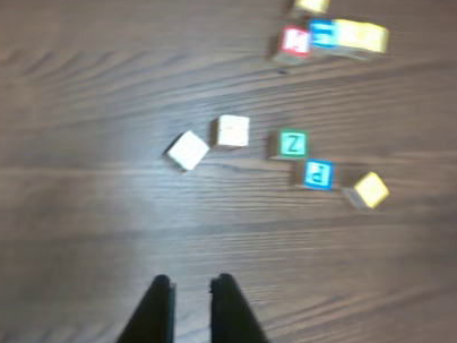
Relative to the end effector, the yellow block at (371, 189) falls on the right.
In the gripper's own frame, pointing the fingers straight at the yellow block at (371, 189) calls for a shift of 204 millimetres right and 132 millimetres down.
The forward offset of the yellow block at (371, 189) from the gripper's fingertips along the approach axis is 281 millimetres.
